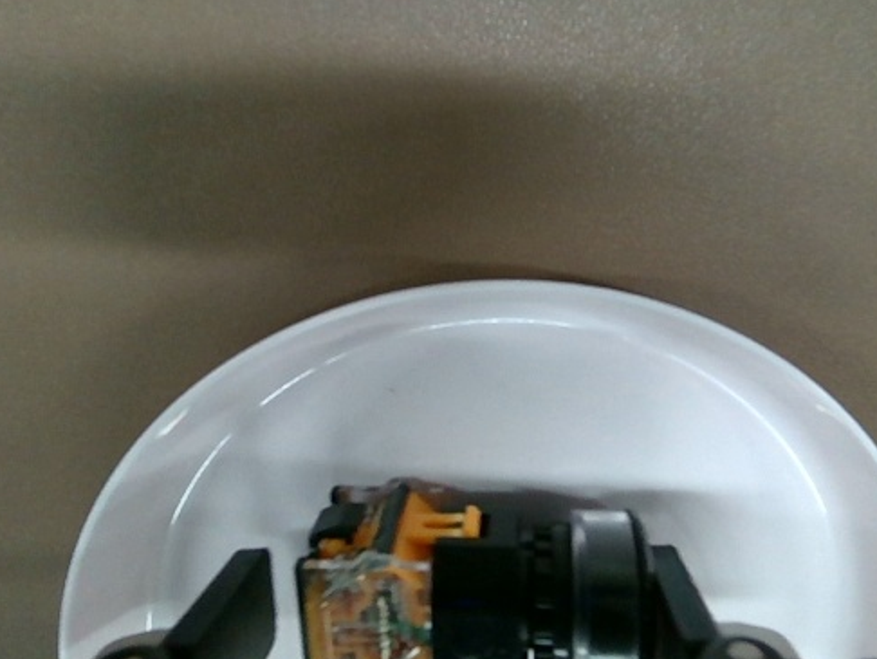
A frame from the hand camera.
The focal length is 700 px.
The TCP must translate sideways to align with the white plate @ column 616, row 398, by 34 mm right.
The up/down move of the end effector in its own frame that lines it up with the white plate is 44 mm up.
